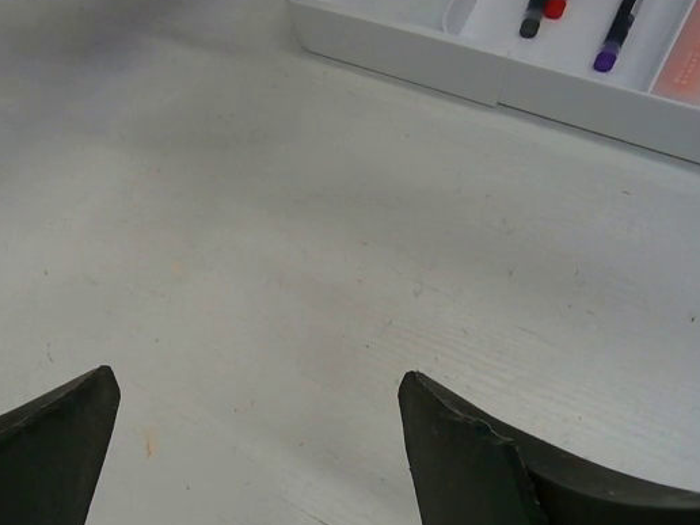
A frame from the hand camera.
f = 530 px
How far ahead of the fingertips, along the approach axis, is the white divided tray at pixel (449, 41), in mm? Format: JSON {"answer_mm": 192}
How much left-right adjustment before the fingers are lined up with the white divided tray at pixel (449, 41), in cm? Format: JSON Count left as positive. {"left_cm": -8.9}
